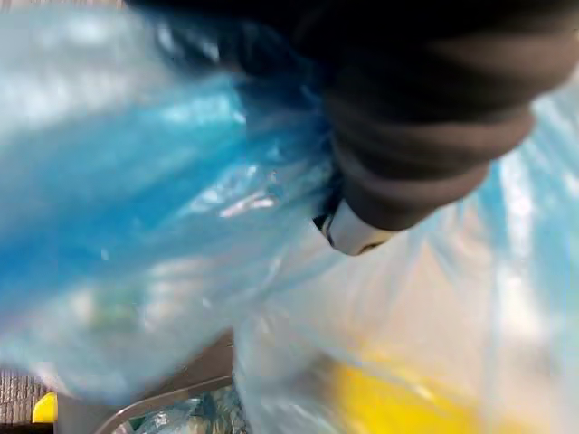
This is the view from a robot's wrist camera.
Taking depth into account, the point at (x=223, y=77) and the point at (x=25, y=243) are 3.4 inches apart.
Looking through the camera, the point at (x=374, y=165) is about 2.2 inches away.
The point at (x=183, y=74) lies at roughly 5.3 inches from the camera.
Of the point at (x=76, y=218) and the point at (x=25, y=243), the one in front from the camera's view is the point at (x=25, y=243).
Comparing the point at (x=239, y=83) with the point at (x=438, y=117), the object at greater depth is the point at (x=239, y=83).
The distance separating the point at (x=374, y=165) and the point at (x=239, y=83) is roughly 1.8 inches.
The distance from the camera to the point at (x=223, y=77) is 3.2 inches.
